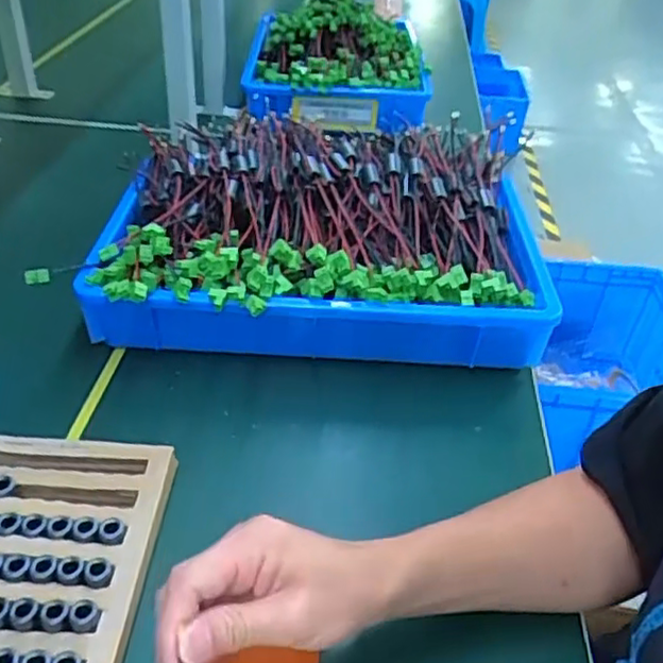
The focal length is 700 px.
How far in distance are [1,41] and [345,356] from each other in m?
0.727

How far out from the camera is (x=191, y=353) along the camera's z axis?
646 millimetres

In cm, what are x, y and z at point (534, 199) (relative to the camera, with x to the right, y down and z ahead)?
(65.0, -42.3, 225.7)

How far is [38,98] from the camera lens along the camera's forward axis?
1.024 metres

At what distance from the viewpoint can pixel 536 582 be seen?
0.432 meters

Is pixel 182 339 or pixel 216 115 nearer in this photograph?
pixel 182 339

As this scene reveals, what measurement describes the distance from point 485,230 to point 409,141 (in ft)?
0.467

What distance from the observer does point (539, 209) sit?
7.431 ft

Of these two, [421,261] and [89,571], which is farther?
[421,261]

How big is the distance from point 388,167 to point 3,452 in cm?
45.4

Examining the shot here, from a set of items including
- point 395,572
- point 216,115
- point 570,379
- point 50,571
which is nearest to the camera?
point 395,572

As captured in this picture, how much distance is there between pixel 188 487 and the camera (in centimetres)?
54.6

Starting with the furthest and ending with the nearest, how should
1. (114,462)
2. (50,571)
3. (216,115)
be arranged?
(216,115), (114,462), (50,571)

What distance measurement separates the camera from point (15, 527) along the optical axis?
462 millimetres

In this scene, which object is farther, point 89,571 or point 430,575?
point 89,571

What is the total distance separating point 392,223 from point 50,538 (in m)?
0.413

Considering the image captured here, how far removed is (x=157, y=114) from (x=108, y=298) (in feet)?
2.218

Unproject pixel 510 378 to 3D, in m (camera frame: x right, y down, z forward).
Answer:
(0.165, 0.044, 0.649)

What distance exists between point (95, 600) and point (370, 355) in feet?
1.057

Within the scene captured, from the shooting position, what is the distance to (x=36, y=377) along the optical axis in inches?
28.08

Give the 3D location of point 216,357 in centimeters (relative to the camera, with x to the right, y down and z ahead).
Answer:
(-10.7, 2.4, 64.5)

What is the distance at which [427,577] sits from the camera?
39.8 centimetres

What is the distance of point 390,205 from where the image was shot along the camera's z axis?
69.6 cm
